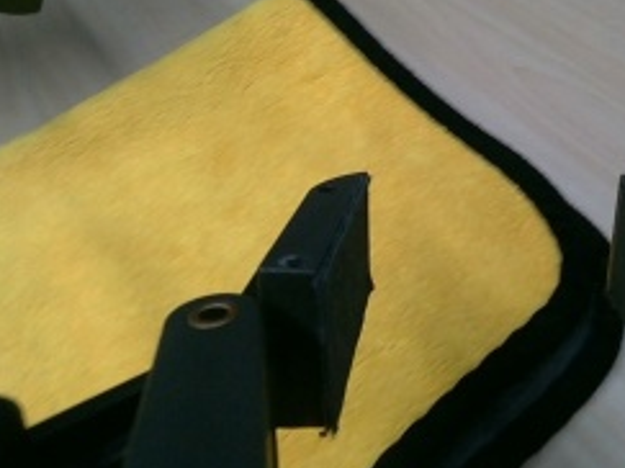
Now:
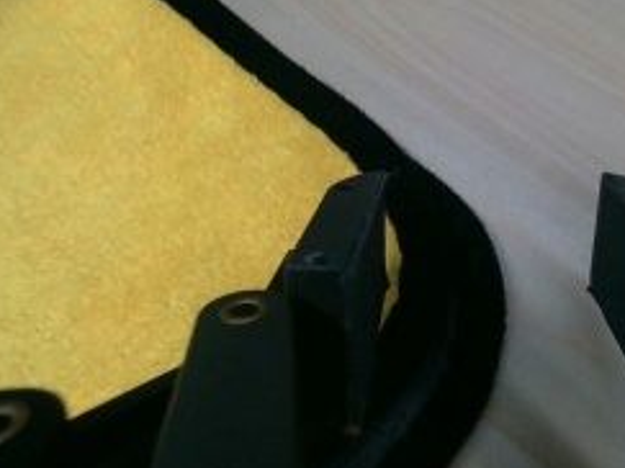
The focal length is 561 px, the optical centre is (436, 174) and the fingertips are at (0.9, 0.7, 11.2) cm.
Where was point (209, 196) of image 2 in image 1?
[417, 208]
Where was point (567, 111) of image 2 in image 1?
out of view
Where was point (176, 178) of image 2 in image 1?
[392, 195]
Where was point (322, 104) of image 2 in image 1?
[492, 149]
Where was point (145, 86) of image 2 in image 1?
[362, 127]
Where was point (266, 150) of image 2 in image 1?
[457, 179]
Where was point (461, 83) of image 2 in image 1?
[587, 143]
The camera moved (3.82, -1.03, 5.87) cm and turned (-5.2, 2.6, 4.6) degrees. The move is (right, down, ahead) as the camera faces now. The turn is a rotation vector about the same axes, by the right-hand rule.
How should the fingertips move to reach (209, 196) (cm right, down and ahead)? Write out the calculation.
Same point in image 1: (417, 208)
Lens distortion: small
With the camera's turn undone = (417, 208) rotated by (5.2, -2.6, -4.6) degrees = (392, 160)
Parallax in x = 392 - 209 = 183 px
Pixels from centre = 392 - 436 = -44 px
Depth = (focal length * move right - pixels from centre * move ahead) / parallax = (561 * 3.82 - (-44) * 5.87) / 183 = (2143.02 - (-258.28)) / 183 = 2401.3 / 183 = 13.1 cm
Right of the camera = (x - centre x) * depth / focal length = (209 - 436) * 13.1 / 561 = -5.3 cm
Down from the camera = (y - centre y) * depth / focal length = (196 - 174) * 13.1 / 561 = 0.5 cm
Offset = (right, down, depth) - fingertips = (-5.3, 0.5, 13.1) - (0.9, 0.7, 11.2) = (-6.2, -0.2, 1.9) cm
Would the fingertips close on that exact spot? no
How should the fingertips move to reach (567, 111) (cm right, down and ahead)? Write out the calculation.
Same point in image 1: out of view, so can't triangulate
Depth by eye ≈ 14.3 cm
Right of the camera = (x - centre x) * depth / focal length = (567 - 436) * 14.3 / 561 = 3.3 cm
Down from the camera = (y - centre y) * depth / focal length = (111 - 174) * 14.3 / 561 = -1.6 cm
Offset = (right, down, depth) - fingertips = (3.3, -1.6, 14.3) - (0.9, 0.7, 11.2) = (2.4, -2.3, 3.1) cm
Would the fingertips close on that exact spot? no
